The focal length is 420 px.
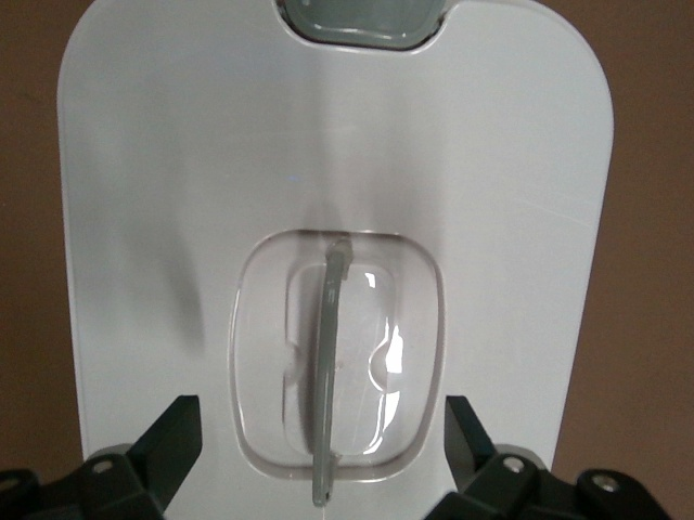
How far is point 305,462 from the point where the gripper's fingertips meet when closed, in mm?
89

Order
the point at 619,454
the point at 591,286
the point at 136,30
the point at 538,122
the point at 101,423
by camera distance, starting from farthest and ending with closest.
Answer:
1. the point at 619,454
2. the point at 591,286
3. the point at 101,423
4. the point at 538,122
5. the point at 136,30

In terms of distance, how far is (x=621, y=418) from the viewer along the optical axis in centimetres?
38.9

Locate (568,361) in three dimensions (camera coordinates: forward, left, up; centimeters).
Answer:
(22.4, -11.7, -5.2)

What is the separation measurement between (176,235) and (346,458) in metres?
0.154

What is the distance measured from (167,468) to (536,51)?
217 mm

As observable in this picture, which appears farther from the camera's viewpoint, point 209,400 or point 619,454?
point 619,454

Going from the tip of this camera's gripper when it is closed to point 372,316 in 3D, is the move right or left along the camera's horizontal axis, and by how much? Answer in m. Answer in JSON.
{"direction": "right", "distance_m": 0.022}

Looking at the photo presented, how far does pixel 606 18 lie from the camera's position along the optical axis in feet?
1.034

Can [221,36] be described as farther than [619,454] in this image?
No

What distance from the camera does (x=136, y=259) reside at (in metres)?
0.200

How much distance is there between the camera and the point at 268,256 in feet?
0.670

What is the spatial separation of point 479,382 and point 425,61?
163 millimetres

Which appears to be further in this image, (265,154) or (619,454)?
(619,454)

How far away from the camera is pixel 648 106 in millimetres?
332

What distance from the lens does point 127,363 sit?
0.213 m

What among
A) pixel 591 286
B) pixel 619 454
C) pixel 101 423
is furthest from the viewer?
pixel 619 454

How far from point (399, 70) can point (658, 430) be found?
419 mm

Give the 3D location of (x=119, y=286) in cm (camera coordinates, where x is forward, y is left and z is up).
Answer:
(20.2, 11.2, -1.1)

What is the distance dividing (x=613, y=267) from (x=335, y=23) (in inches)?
12.38

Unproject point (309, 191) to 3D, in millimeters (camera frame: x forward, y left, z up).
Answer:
(197, 19, 34)

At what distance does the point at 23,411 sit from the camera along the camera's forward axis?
0.359 m

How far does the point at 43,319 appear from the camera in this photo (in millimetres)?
343

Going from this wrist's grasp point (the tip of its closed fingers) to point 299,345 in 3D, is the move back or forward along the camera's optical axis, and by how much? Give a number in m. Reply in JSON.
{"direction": "forward", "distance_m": 0.053}

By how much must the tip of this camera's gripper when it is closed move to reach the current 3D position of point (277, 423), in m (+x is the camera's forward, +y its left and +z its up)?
(0.065, 0.030, -0.024)

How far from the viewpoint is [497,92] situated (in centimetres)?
19.0

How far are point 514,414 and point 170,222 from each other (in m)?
0.206
